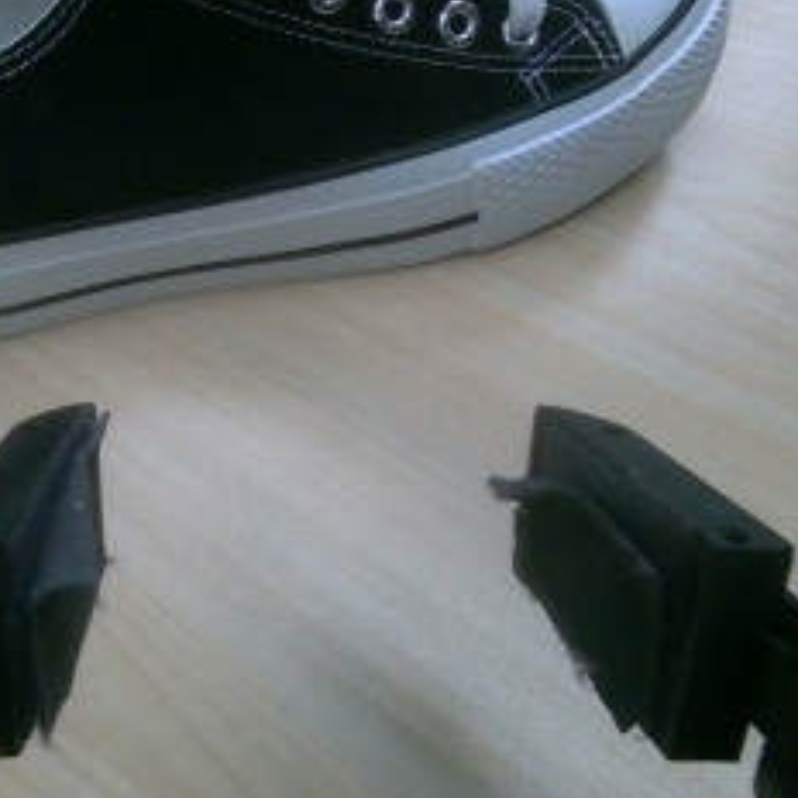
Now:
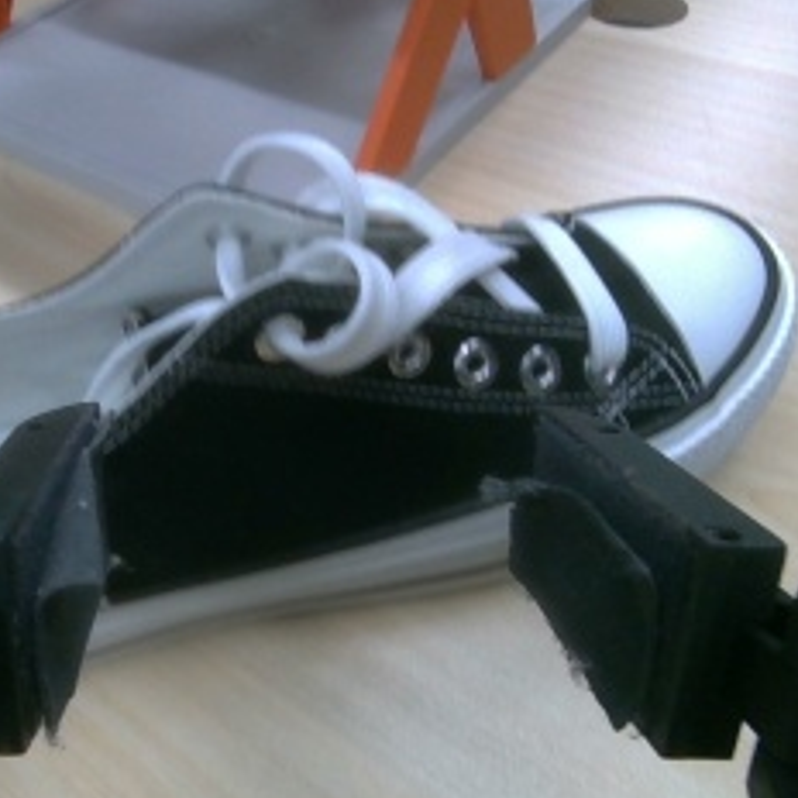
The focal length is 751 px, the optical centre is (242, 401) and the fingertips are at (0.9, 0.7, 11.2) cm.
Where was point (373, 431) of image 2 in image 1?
[292, 66]
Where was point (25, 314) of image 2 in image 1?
out of view
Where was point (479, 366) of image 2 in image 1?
[398, 11]
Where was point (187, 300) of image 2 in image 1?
out of view
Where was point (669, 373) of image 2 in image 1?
[589, 42]
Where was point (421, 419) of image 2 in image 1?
[340, 60]
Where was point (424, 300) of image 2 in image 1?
out of view
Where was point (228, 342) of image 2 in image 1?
out of view
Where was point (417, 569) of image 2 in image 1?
[343, 230]
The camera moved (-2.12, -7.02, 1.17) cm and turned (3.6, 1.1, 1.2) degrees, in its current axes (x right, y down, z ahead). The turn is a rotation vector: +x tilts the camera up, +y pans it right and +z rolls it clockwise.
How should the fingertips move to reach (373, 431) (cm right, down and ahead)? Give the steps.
In image 1: (292, 66)
Lens distortion: small
With the camera's turn undone = (292, 66) rotated by (-3.6, -1.1, -1.2) degrees = (270, 121)
Disparity in y = 121 - 431 = -310 px
Pixels from centre = 121 - 401 = -280 px
Depth = (focal length × move down - pixels from centre × move ahead) / disparity = (751 × (-7.02) - (-280) × 1.17) / (-310) = (-5272.02 - (-327.6)) / (-310) = -4944.42 / (-310) = 15.9 cm
Right of the camera = (x - centre x) × depth / focal length = (373 - 242) × 15.9 / 751 = 2.8 cm
Down from the camera = (y - centre y) × depth / focal length = (431 - 401) × 15.9 / 751 = 0.6 cm
Offset = (right, down, depth) - fingertips = (2.8, 0.6, 15.9) - (0.9, 0.7, 11.2) = (1.9, -0.1, 4.7) cm
Would the fingertips close on that exact spot? no
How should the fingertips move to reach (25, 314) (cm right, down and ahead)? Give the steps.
In image 1: out of view, so can't triangulate
Estimated depth ≈ 17.4 cm
Right of the camera = (x - centre x) × depth / focal length = (25 - 242) × 17.4 / 751 = -5.0 cm
Down from the camera = (y - centre y) × depth / focal length = (314 - 401) × 17.4 / 751 = -2.0 cm
Offset = (right, down, depth) - fingertips = (-5.0, -2.0, 17.4) - (0.9, 0.7, 11.2) = (-5.9, -2.7, 6.2) cm
Would the fingertips close on that exact spot? no
